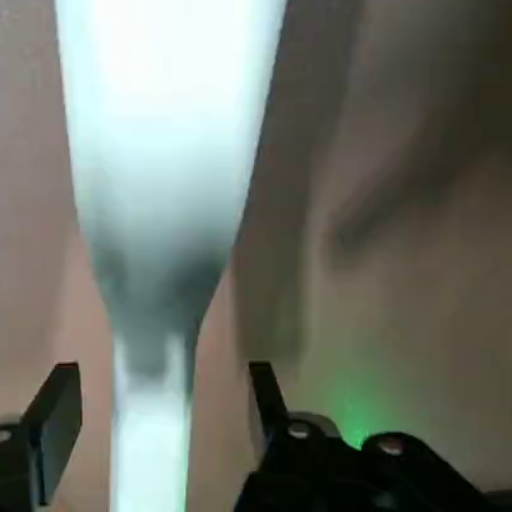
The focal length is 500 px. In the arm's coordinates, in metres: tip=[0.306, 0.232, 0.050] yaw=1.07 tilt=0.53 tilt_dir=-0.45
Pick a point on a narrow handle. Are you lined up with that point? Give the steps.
Narrow handle: at (151, 409)
Spot straight below the gripper: (167, 380)
Offset right in the picture ≈ -0.004 m
Offset up in the picture ≈ 0.011 m (measured in the arm's xy plane; from this camera angle, the point appears below the landing spot)
Picture right, in the arm's axes = (cos(yaw), sin(yaw)) = (cos(1.07), sin(1.07)) = (0.480, 0.877)
Picture up, in the arm's axes = (-sin(yaw), cos(yaw)) = (-0.877, 0.480)
Move = offset right · picture right + offset up · picture up = -0.004 · (0.480, 0.877) + 0.011 · (-0.877, 0.480) = (-0.012, 0.002) m
Target = tip + move = (0.306, 0.232) + (-0.012, 0.002) = (0.294, 0.234) m
Length of the move = √((-0.012)² + 0.002²) = 0.012 m
Lined up (within 0.02 m)? 0.012 < 0.02, so yes
